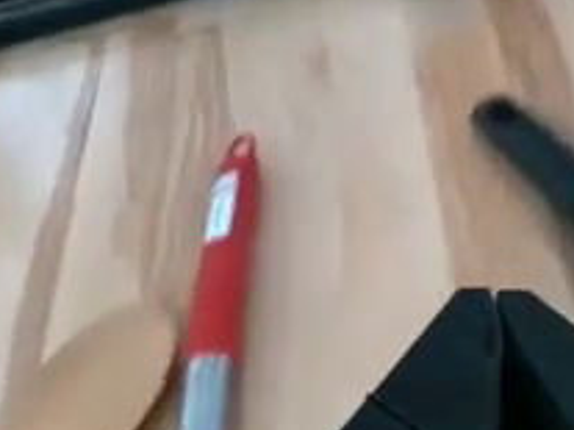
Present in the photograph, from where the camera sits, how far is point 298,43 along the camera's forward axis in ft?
1.625

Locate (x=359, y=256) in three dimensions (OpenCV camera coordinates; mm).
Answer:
(31, 17, 380)

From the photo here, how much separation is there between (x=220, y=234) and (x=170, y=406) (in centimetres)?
7.4

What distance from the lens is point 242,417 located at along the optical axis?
34.7cm

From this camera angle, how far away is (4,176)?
19.48 inches

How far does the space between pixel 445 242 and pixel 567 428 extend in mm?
305

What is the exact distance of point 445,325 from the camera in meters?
0.091

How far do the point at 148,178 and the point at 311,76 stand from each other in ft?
0.321

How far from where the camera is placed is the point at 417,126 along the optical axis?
422mm

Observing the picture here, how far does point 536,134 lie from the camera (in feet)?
1.208

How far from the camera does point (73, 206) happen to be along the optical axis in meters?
0.461

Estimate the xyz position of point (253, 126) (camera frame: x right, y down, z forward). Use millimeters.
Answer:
(-15, -45, 459)

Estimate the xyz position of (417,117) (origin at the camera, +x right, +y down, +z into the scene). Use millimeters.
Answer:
(63, -46, 425)

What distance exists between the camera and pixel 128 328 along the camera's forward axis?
385 millimetres

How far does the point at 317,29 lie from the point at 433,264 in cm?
18.6

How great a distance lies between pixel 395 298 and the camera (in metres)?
0.360

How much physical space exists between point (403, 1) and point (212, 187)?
0.505ft
